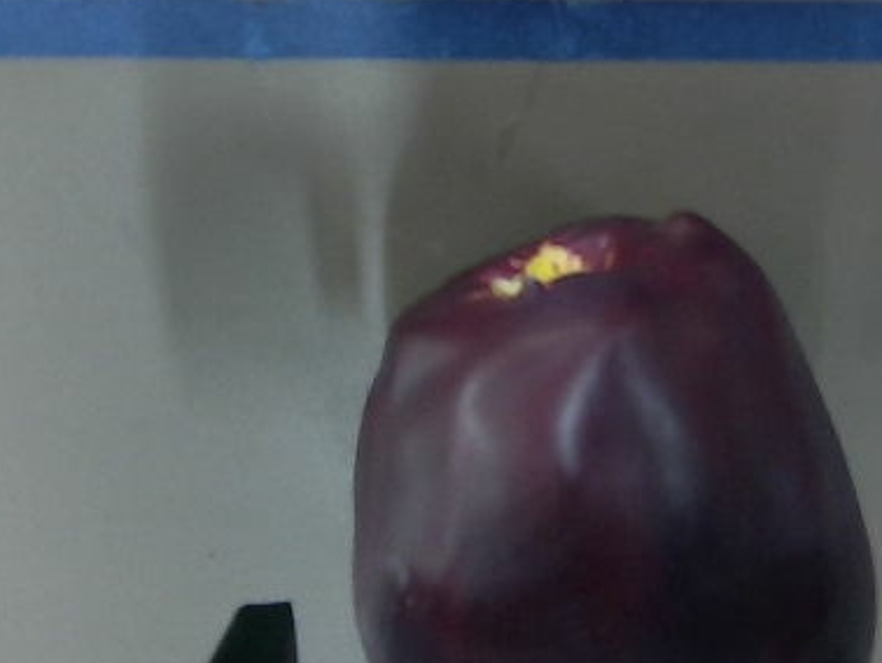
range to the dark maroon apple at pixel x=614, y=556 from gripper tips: 0.03 metres
